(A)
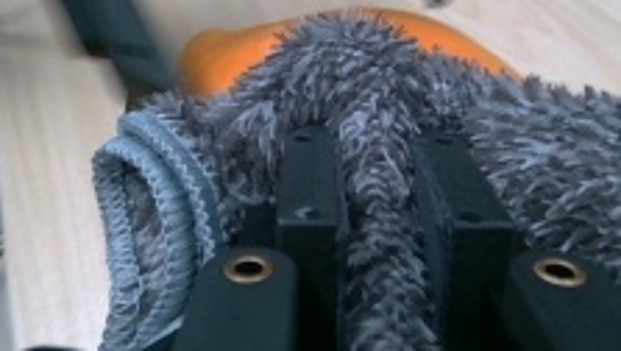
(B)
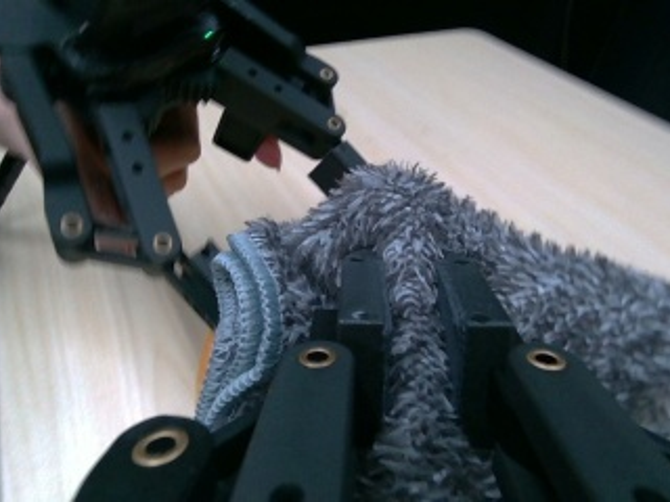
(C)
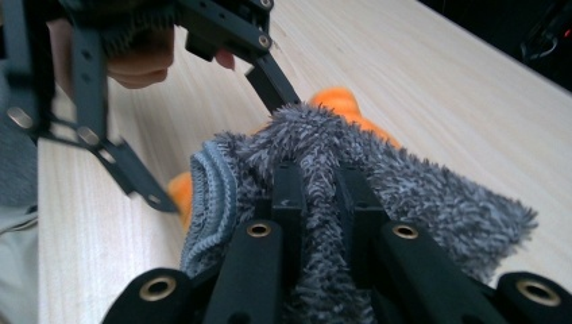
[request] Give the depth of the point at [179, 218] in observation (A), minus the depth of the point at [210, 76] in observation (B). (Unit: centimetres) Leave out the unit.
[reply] -6.4
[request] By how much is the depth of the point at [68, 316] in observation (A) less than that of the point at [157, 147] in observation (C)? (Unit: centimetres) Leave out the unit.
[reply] 4.2
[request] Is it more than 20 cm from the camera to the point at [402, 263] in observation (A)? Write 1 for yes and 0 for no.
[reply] 0
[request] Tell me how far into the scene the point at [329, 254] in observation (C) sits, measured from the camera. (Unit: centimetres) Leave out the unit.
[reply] 8.3
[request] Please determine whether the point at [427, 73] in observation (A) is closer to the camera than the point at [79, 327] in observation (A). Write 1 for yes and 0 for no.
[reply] 1
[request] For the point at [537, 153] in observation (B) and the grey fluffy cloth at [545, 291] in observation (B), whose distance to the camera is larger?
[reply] point at [537, 153] in observation (B)
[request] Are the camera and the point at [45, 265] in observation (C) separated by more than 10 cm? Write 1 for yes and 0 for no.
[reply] 1
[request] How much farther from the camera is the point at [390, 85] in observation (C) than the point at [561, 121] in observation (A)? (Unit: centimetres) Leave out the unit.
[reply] 24.7
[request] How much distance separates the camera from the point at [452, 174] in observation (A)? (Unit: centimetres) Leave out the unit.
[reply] 8.6
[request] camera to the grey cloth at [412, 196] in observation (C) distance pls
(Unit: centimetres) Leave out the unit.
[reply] 9.8
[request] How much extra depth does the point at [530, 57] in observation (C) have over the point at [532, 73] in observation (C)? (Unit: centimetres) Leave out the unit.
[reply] 106.7
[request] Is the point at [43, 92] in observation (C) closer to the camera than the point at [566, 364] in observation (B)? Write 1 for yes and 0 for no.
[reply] 0
